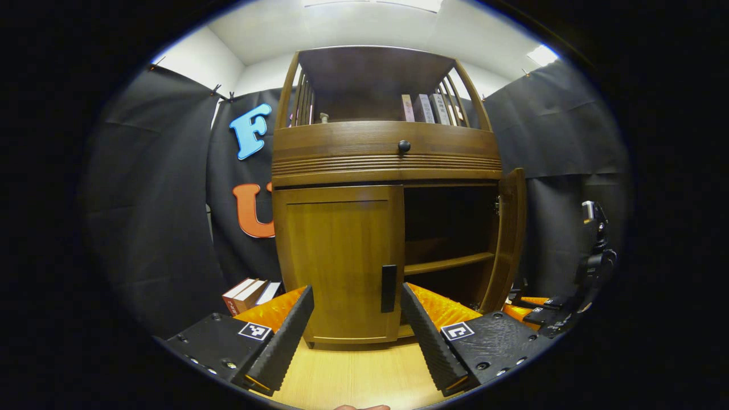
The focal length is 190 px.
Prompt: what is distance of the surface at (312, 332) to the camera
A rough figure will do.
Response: 15 inches

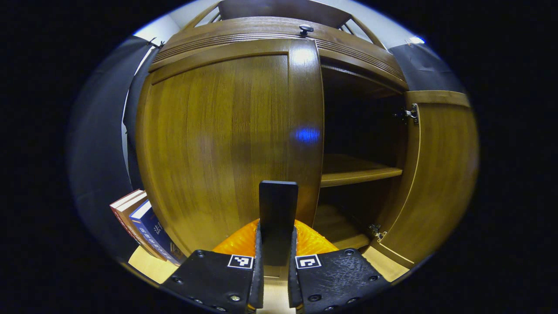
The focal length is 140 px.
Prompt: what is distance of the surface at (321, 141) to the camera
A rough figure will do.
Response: 5 inches

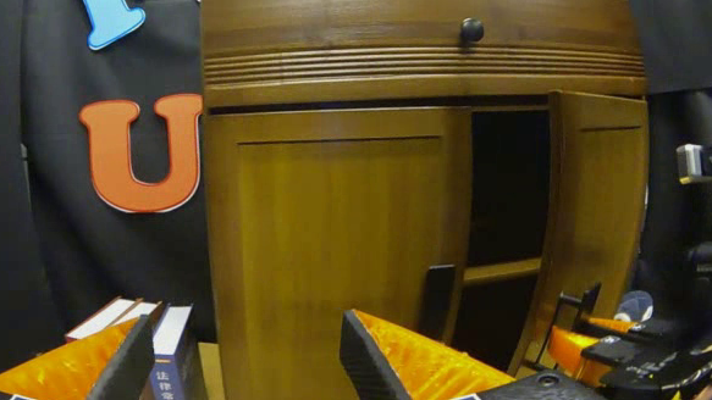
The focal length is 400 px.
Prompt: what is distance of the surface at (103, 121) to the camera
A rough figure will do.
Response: 28 inches

